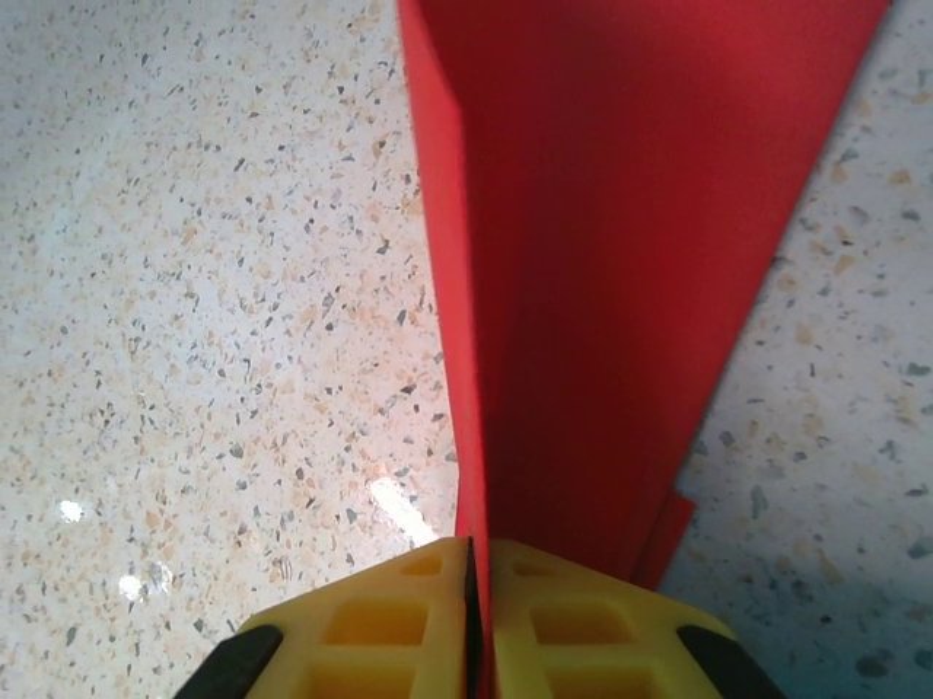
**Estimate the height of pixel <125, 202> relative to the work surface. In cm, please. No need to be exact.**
0

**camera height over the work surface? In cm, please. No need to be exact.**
10

